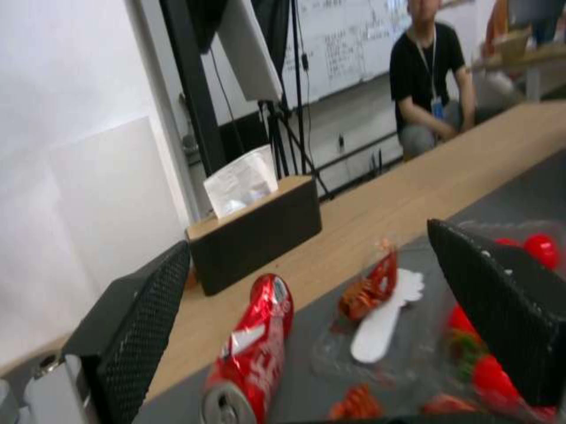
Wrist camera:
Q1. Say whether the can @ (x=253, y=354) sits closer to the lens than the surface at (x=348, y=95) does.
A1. yes

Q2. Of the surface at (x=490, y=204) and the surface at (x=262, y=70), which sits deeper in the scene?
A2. the surface at (x=262, y=70)

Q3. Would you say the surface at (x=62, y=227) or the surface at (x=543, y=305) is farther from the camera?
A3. the surface at (x=62, y=227)

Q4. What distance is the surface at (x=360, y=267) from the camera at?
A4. 15.3 inches

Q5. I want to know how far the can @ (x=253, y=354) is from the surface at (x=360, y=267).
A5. 7.6 inches

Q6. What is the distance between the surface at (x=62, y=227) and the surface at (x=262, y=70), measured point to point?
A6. 32.3 inches

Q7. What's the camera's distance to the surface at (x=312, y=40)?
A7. 93.7 inches

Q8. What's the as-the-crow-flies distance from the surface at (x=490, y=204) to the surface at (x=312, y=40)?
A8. 88.9 inches

